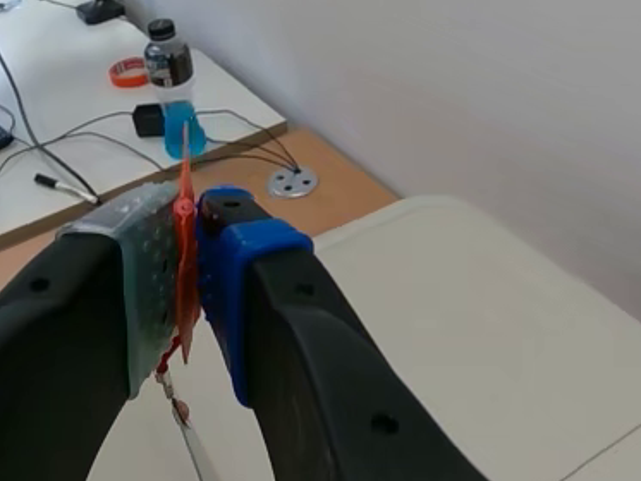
### Which is further off, pixel 622,380 or the orange handle seen at 186,200?
pixel 622,380

### Which is further off, the white desk seen at 42,114 or pixel 466,370?
the white desk seen at 42,114

### Which is further off, pixel 234,411 or pixel 466,188?
pixel 466,188

### Which is further off, pixel 562,401 or pixel 97,115?
pixel 97,115

### From this vantage point, how far off is pixel 55,208?
99.0 cm

### Using depth, how far is the white desk seen at 42,114 from the orange handle seen at 186,200?
121.4 cm

